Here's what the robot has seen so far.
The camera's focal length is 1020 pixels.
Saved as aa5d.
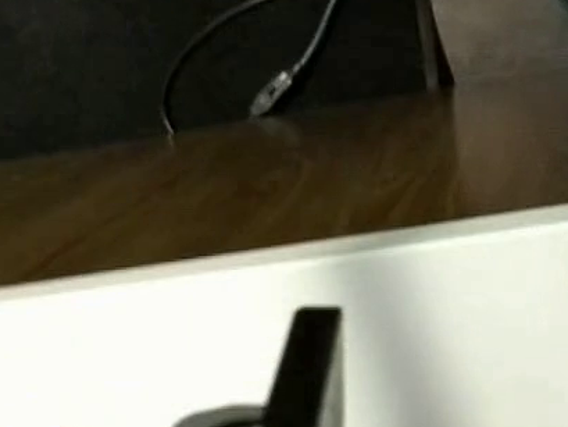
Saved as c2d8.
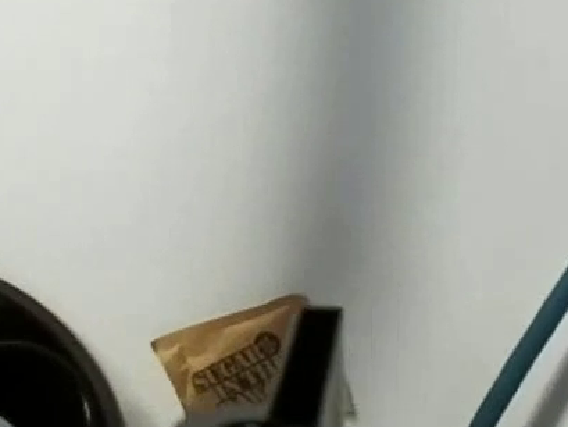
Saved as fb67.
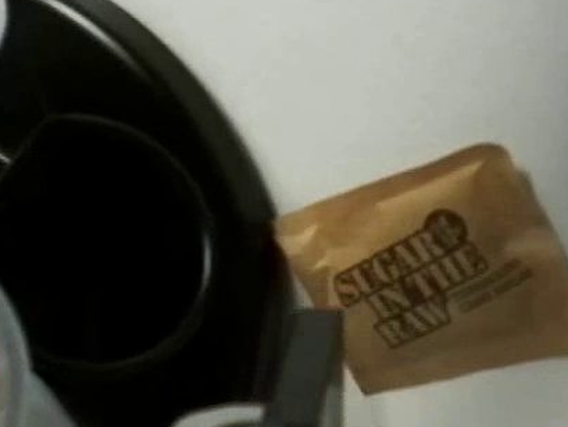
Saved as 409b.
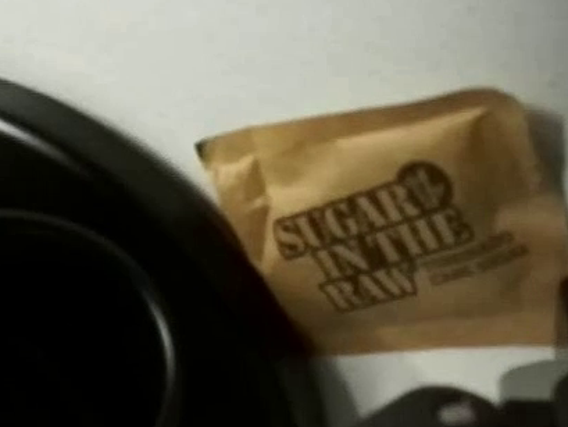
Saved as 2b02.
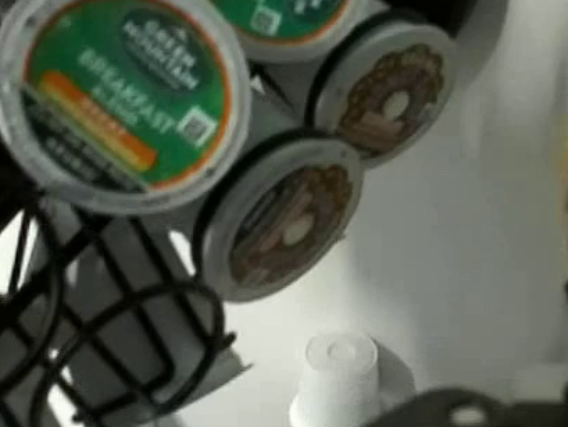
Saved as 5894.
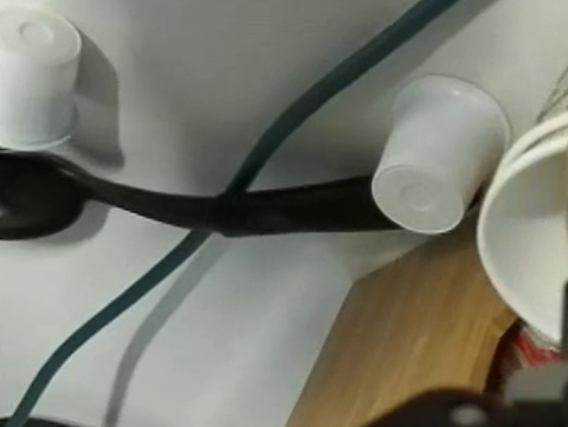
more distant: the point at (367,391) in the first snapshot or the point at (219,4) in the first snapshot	The point at (219,4) in the first snapshot.
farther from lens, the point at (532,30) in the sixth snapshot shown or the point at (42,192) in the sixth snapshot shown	The point at (42,192) in the sixth snapshot shown.
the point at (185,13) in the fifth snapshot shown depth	212 millimeters.
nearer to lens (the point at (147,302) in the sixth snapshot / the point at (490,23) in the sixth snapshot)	The point at (490,23) in the sixth snapshot.
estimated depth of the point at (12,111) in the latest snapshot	440 millimeters.
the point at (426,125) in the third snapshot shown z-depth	214 millimeters.
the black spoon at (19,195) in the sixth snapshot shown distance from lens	505 millimeters.
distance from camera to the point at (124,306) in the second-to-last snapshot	237 millimeters.
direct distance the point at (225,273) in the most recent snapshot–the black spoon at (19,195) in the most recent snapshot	105 millimeters.
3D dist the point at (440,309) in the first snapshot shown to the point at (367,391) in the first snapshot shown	64 millimeters.
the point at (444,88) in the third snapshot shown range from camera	210 millimeters.
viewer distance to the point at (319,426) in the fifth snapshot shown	500 millimeters.
